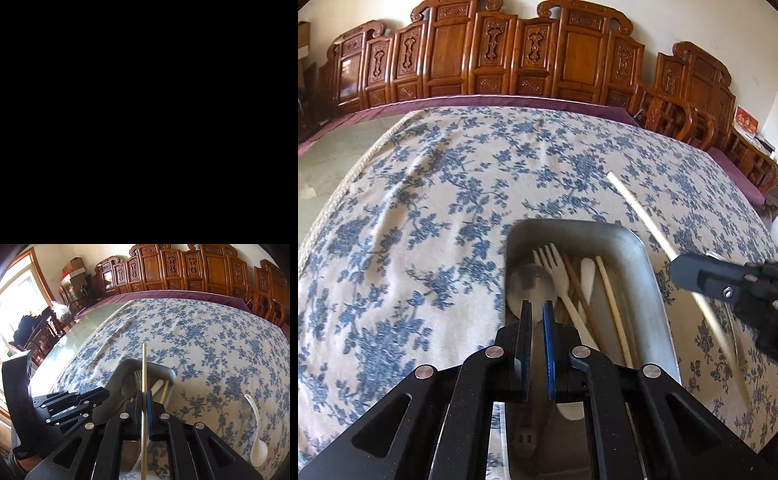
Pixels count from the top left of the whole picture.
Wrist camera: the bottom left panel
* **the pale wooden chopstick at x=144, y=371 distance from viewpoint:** 15 cm.
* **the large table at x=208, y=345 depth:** 27 cm.
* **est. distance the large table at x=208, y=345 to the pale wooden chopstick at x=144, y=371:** 22 cm.
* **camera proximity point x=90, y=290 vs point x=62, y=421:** Point x=62, y=421.
